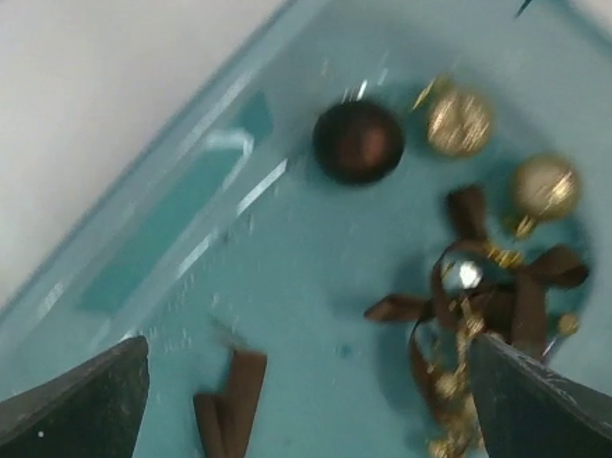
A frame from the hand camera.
(1) Determine whether the dark brown matte ball ornament is narrower than 4.3 inches. Return a boolean.
Solution: true
(2) I'm about to grab the gold ball at (548, 179). How wide is it (inches)?
Solution: 1.4
